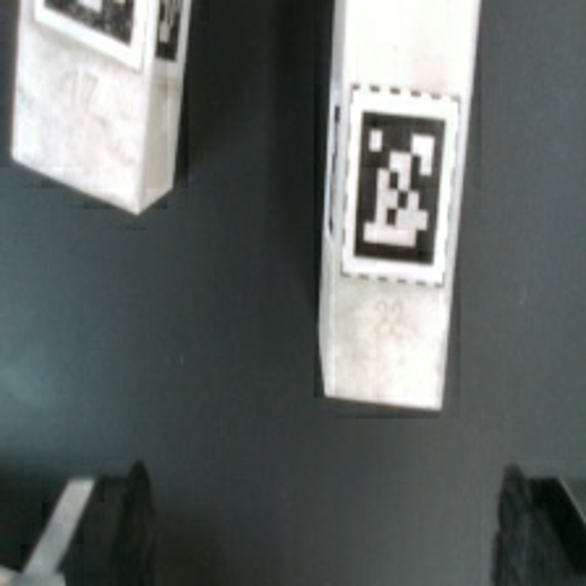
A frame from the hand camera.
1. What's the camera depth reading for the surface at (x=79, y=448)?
Depth: 0.140 metres.
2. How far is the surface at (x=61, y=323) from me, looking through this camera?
It's 0.134 metres away.
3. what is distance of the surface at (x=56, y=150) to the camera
0.096 metres.
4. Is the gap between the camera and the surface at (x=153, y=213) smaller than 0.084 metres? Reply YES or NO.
NO
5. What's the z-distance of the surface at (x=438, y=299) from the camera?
The camera is 0.103 metres from the surface at (x=438, y=299).
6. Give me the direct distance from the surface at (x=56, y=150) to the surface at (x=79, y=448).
Approximately 0.068 metres.
